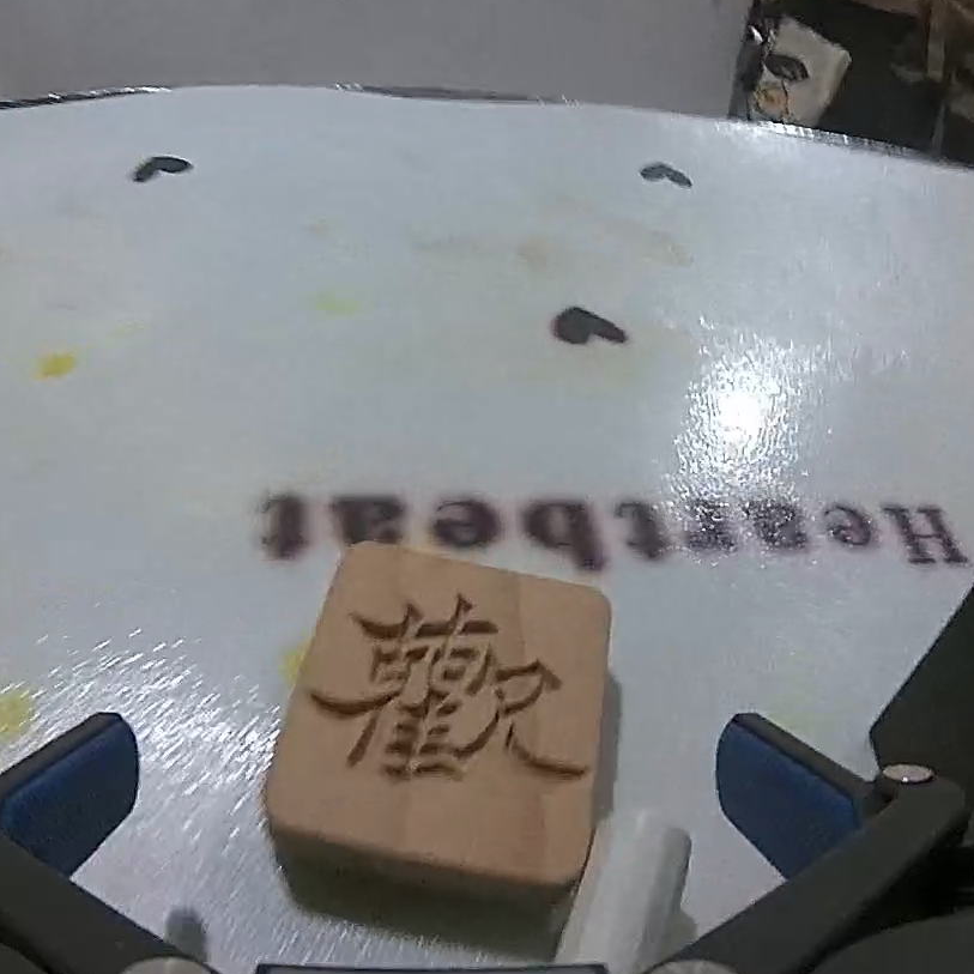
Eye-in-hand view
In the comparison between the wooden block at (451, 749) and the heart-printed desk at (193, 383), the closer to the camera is the wooden block.
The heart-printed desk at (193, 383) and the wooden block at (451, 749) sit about 156mm from each other.
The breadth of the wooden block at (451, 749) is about 63mm.
